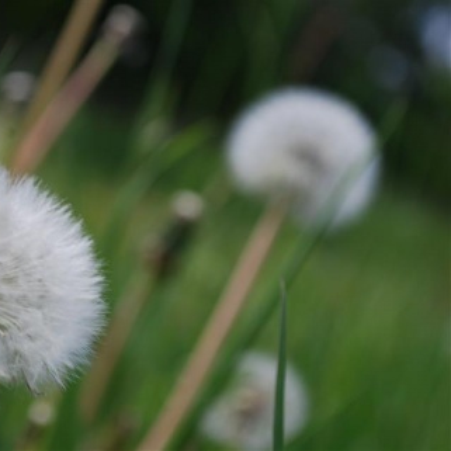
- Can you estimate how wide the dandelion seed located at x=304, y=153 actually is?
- 46 millimetres
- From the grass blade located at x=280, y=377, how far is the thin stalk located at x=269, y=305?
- 62 millimetres
